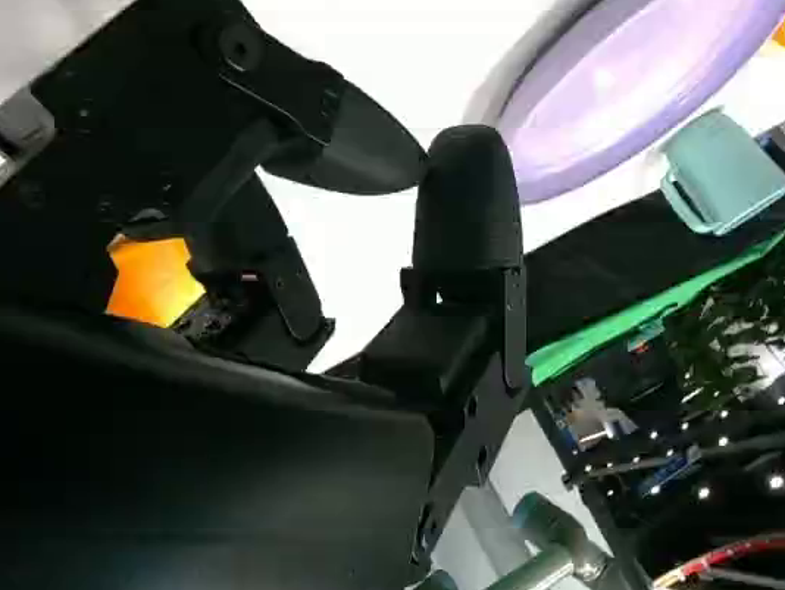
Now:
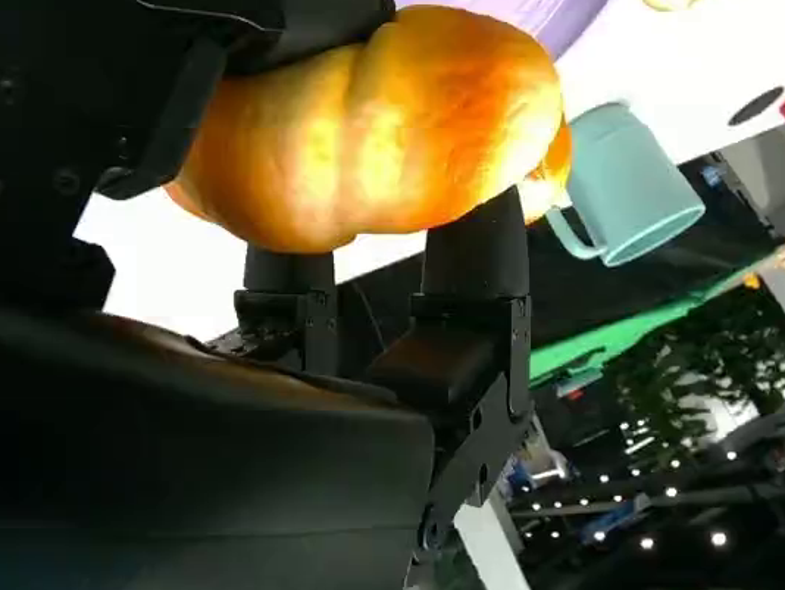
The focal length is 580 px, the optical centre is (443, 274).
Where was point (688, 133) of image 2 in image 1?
[757, 110]
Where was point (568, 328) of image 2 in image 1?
[649, 288]
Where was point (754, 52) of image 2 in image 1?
out of view
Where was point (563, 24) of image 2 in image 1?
[708, 78]
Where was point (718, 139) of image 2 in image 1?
[781, 116]
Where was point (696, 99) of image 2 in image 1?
[770, 92]
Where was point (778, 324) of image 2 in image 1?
out of view
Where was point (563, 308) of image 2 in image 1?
[643, 270]
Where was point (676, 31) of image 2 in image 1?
[766, 54]
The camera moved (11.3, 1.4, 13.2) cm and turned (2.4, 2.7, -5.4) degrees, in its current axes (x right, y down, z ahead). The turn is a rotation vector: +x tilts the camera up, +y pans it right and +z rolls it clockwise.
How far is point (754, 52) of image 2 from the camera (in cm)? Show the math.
Same point in image 1: out of view, so can't triangulate
Depth ≈ 43.7 cm
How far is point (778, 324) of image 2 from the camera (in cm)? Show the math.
Same point in image 1: out of view, so can't triangulate
Depth ≈ 357.0 cm
